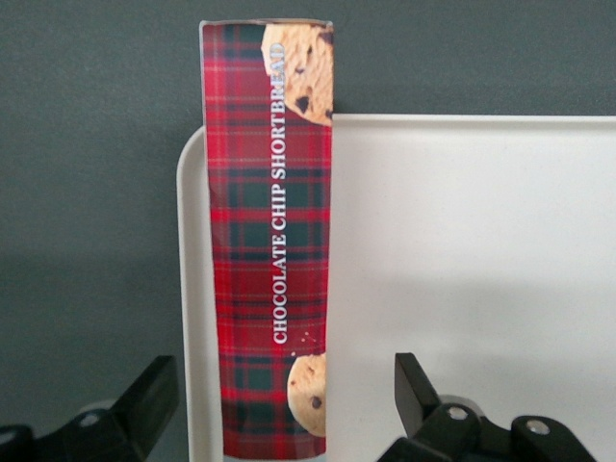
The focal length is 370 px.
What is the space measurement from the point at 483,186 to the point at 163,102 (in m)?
0.18

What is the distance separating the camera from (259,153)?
0.13m

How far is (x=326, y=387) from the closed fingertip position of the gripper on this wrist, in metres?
0.07

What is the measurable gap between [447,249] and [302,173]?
0.12 metres

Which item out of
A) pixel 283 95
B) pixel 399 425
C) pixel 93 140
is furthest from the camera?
pixel 399 425

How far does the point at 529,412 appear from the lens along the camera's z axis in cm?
22.3

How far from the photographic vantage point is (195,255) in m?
0.21

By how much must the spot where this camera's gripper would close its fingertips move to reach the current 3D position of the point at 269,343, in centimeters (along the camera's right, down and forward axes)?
(-0.4, -1.0, -1.7)

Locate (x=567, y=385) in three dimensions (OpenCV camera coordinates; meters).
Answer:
(0.154, 0.089, 0.222)

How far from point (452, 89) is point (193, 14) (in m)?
0.15

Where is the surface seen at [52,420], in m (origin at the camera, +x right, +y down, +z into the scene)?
(-0.154, 0.110, 0.221)

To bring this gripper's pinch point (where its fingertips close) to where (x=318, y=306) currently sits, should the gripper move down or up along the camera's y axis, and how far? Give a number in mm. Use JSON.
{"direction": "up", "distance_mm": 25}

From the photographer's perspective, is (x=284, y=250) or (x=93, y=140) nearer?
(x=284, y=250)

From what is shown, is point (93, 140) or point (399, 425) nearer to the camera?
point (93, 140)

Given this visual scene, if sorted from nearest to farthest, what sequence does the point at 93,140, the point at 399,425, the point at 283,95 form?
the point at 283,95
the point at 93,140
the point at 399,425

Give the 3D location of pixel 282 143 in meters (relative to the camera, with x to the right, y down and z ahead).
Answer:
(-0.010, -0.033, 0.134)

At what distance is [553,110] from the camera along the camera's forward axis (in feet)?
0.69

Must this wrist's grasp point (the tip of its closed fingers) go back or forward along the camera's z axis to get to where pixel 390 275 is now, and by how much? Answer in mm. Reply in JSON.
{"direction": "forward", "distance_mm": 51}

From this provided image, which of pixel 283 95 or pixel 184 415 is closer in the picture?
pixel 283 95

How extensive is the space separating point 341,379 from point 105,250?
155mm

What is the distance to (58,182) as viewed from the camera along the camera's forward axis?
8.05 inches

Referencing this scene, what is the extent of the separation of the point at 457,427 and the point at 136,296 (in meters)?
0.18

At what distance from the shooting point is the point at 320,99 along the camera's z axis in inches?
5.13

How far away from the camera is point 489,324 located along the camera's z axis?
0.717 ft

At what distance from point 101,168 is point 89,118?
0.03 metres

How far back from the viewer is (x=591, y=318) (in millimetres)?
219

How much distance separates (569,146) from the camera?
20.9 centimetres
